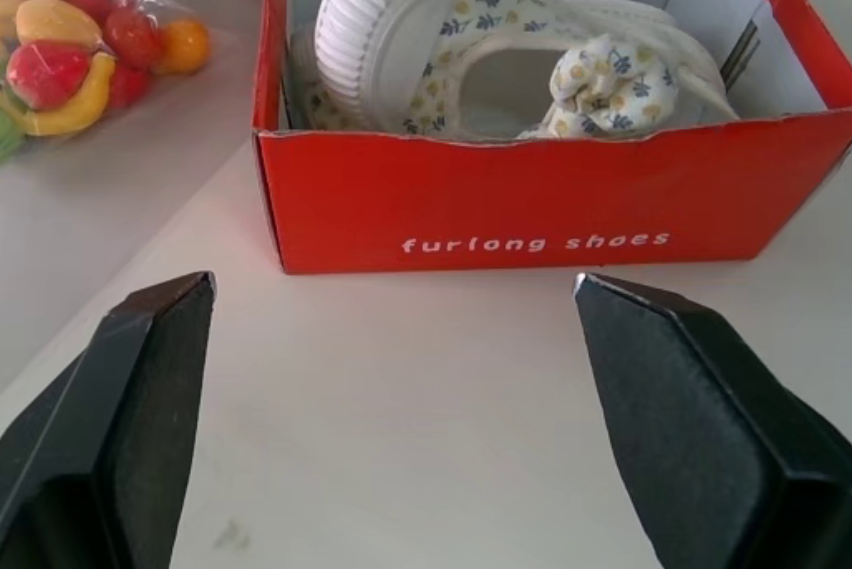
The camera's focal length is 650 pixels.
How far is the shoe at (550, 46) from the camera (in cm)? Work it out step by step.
Actual size ≈ 14.8 cm
Opposite edges: (316, 23), (715, 63)
Size in the image = √((715 - 316)² + (63 - 23)²) = 401 px
Depth = focal length · actual size / size in the image = 650 · 14.8 / 401 = 24.0 cm
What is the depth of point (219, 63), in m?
0.339
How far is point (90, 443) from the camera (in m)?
0.062
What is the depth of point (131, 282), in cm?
26.9
